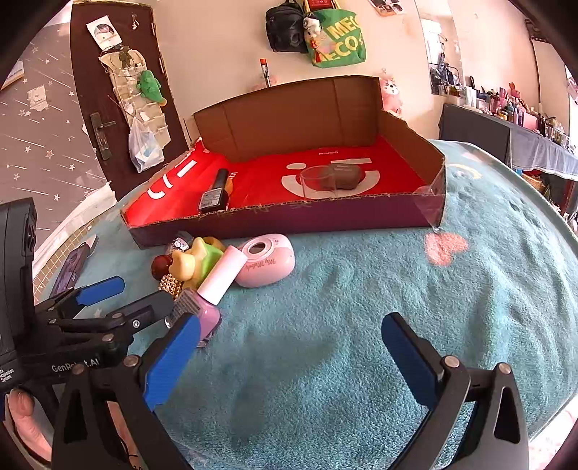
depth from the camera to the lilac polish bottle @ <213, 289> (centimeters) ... 14.3
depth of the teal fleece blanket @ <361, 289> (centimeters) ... 14.9
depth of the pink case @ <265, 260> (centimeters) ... 15.8
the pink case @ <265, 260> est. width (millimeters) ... 39
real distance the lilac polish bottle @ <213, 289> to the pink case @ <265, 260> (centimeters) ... 4.2
